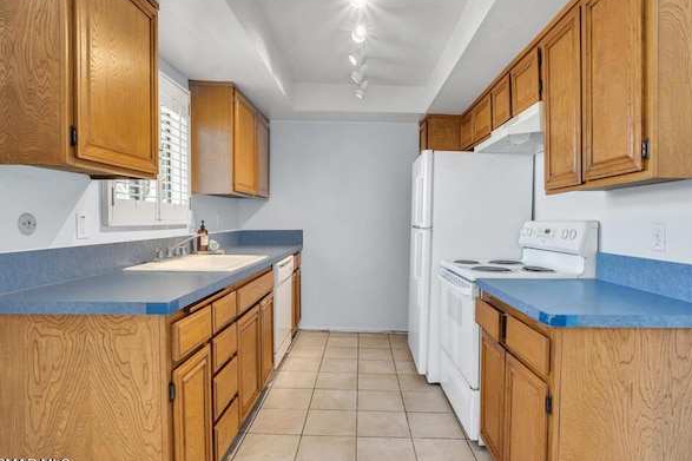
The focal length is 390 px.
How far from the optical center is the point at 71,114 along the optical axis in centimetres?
132

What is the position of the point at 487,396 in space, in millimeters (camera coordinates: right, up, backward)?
(702, -823, -1906)

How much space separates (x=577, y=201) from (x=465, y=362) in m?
1.14

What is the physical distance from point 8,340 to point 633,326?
2.01m

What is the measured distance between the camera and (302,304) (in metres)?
4.20

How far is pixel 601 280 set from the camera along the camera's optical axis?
6.27 ft

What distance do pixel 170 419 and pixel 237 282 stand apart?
82 centimetres

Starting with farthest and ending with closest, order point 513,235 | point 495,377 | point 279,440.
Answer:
point 513,235
point 279,440
point 495,377

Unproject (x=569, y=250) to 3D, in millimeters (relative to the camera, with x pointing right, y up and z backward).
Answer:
(1191, -107, -2039)

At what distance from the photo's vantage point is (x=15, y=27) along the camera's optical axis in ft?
4.23

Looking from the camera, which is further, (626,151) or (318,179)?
(318,179)

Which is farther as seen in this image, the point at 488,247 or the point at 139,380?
the point at 488,247

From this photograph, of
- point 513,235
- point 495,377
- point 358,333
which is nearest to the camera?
point 495,377

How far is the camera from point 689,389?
1.20m

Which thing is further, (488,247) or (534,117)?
(488,247)

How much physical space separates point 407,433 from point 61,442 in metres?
1.63

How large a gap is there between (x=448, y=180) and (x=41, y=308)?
2339 mm

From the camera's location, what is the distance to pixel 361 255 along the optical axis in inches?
164

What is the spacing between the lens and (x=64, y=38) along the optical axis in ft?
4.22

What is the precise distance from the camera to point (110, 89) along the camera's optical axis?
150cm

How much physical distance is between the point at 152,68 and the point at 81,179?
0.59 m

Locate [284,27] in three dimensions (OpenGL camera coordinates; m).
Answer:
(-0.41, 1.36, -2.65)

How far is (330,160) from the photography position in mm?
4153
